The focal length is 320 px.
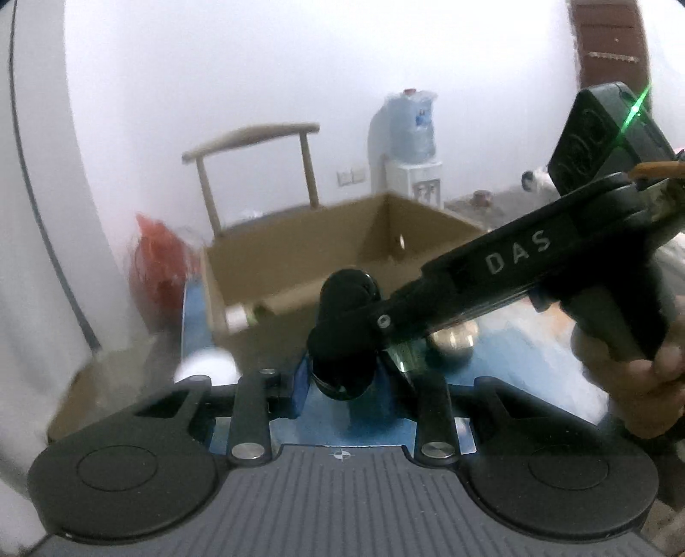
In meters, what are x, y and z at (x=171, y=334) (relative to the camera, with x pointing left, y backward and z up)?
(0.749, -1.214, -0.195)

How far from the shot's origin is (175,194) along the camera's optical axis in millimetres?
1510

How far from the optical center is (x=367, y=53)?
1.48 meters

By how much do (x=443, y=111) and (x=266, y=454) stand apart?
217.2 cm

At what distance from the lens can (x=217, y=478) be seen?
0.05 metres

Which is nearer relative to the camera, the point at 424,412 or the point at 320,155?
the point at 424,412

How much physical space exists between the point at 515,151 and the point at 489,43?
0.89 meters

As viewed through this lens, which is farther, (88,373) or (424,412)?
(88,373)

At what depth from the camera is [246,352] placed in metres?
0.28

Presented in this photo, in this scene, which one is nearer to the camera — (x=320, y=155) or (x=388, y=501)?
(x=388, y=501)

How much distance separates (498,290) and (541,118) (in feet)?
9.45

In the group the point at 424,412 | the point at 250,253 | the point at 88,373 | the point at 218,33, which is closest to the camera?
the point at 424,412

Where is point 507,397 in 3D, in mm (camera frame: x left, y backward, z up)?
(-46, -82, -32)

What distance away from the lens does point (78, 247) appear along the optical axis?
92.7 centimetres

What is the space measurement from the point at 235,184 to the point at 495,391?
178.9cm

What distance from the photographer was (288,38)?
130.5 centimetres

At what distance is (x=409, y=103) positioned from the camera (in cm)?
150.9

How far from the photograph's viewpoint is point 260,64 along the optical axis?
1.34 m

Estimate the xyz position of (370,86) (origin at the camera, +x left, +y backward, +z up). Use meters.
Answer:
(-0.126, -1.590, 1.153)

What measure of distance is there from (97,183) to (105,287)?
1.391 feet

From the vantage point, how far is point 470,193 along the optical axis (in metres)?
2.15

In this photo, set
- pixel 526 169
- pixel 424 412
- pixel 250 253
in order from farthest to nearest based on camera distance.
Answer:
pixel 526 169, pixel 250 253, pixel 424 412

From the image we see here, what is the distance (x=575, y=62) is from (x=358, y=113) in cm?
240.8
